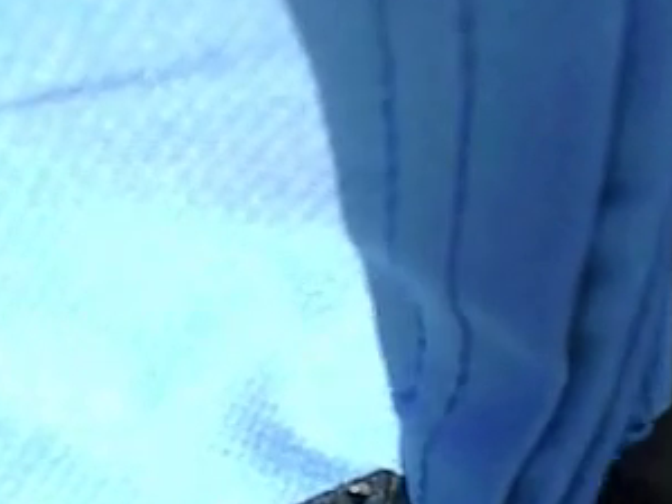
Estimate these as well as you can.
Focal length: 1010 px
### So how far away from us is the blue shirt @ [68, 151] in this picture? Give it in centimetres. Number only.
11

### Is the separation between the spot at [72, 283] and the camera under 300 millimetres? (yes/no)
Yes

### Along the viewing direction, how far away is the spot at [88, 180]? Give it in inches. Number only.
4

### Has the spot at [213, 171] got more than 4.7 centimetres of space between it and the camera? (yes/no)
Yes

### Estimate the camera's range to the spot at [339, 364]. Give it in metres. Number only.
0.11

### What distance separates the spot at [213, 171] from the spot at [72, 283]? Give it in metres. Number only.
0.02

